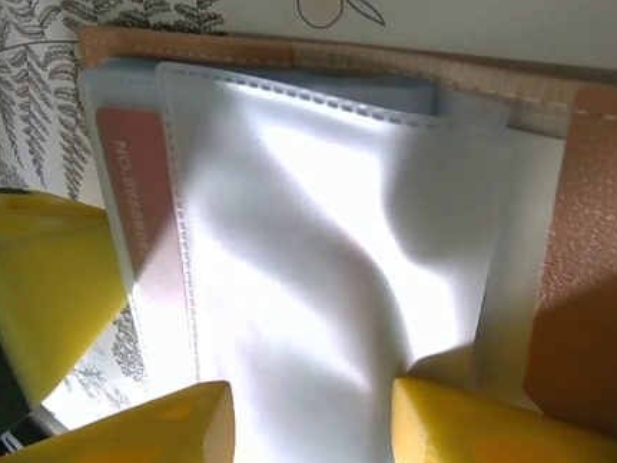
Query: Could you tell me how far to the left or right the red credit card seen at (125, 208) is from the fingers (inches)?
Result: 1.4 left
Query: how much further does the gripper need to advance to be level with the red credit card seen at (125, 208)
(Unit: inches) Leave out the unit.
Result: 1.1
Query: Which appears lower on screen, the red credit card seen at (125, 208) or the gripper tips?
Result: the gripper tips
